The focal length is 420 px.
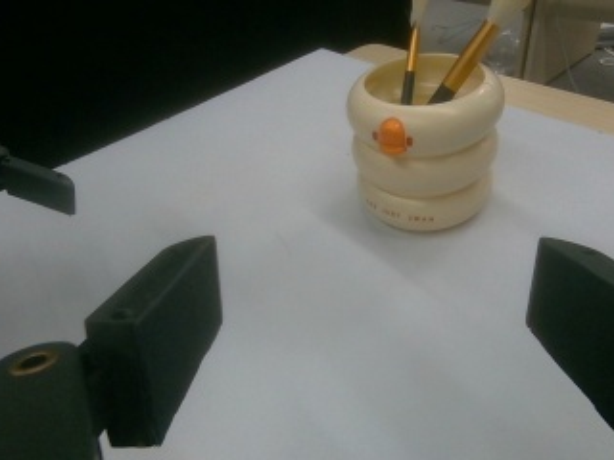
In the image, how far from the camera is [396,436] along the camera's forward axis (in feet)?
0.673

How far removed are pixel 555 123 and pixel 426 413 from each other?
308mm

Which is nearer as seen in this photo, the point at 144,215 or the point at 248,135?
the point at 144,215

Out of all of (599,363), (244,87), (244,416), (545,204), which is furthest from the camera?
(244,87)

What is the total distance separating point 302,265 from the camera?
0.991 feet

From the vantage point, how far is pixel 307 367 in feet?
0.796

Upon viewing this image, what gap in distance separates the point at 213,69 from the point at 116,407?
2.374ft

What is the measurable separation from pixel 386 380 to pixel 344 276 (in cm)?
8.0

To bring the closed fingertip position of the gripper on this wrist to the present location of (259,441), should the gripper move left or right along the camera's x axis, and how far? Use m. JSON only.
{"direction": "left", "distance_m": 0.040}

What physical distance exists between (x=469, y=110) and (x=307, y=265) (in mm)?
148

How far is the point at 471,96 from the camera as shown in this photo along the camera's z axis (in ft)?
0.793

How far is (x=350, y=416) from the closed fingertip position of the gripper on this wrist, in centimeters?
14.0

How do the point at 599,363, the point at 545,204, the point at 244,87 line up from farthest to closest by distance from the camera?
1. the point at 244,87
2. the point at 545,204
3. the point at 599,363

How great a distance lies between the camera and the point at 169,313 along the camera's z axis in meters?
0.075

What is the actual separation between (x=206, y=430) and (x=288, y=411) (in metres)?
0.045

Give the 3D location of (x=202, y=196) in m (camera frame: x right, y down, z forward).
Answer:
(-0.094, -0.030, 0.385)

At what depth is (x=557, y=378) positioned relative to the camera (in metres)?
0.209

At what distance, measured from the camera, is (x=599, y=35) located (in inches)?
75.48

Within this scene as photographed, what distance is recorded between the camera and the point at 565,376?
20.9 cm

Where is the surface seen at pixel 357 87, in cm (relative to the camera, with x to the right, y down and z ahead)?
(3.4, -9.4, 27.3)

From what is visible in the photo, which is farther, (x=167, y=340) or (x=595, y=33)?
(x=595, y=33)

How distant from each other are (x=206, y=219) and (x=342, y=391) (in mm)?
195

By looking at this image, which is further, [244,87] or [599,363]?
[244,87]

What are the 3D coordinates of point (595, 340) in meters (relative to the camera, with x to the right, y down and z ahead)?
(0.055, 0.021, 0.075)

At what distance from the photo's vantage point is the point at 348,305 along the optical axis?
268mm

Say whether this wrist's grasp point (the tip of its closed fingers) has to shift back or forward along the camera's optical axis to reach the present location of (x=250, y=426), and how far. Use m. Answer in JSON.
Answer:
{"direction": "forward", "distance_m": 0.113}

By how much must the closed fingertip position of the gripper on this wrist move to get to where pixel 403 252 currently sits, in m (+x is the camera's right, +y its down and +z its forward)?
(0.053, 0.009, 0.181)
